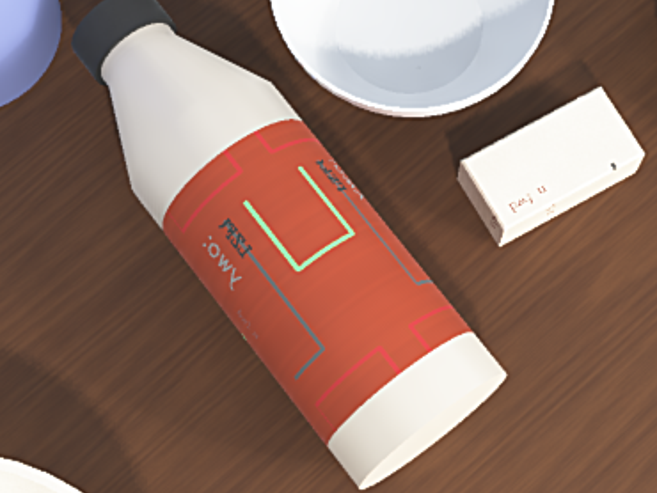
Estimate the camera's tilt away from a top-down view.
17°
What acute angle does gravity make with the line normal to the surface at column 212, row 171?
16°
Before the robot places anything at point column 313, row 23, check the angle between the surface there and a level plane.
51°
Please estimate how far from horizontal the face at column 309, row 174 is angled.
33°
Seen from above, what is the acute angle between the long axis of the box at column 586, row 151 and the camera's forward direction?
65°
